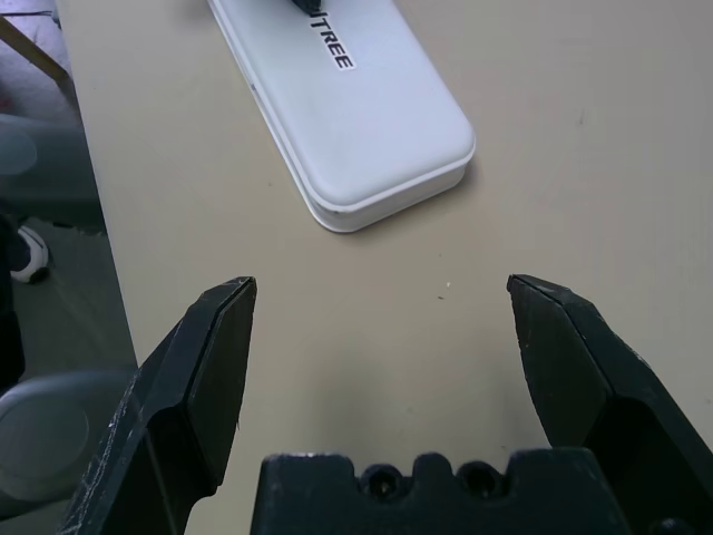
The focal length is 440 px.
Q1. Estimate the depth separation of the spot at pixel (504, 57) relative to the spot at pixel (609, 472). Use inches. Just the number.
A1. 6.6

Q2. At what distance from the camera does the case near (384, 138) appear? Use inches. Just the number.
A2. 8.3

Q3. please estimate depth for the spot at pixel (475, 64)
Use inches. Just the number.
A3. 9.8

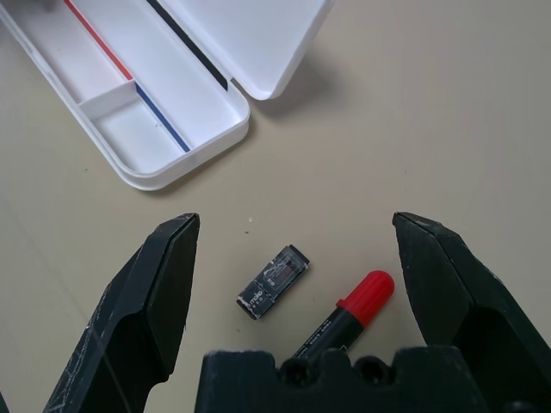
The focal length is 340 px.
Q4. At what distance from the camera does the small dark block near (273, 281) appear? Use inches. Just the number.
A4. 7.4

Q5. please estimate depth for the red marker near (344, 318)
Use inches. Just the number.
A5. 7.1

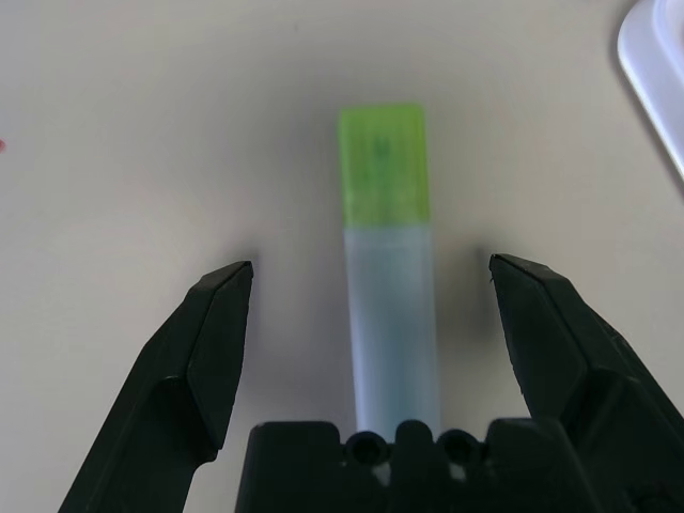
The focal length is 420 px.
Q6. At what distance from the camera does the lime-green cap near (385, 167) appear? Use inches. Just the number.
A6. 5.0

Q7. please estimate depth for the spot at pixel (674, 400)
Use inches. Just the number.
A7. 5.3

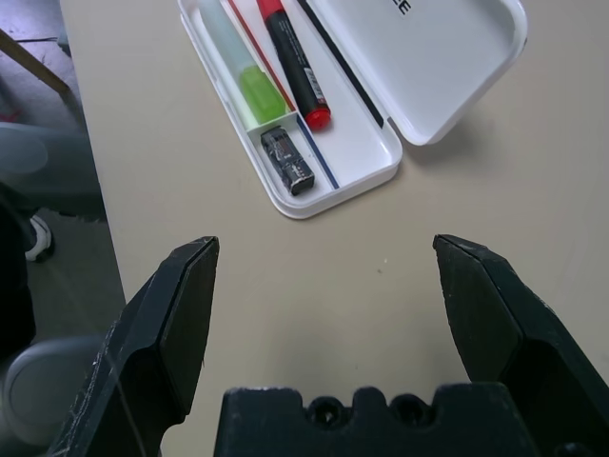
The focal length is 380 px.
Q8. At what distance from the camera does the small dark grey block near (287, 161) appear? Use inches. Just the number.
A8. 9.2

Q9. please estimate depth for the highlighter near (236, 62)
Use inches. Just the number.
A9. 10.3

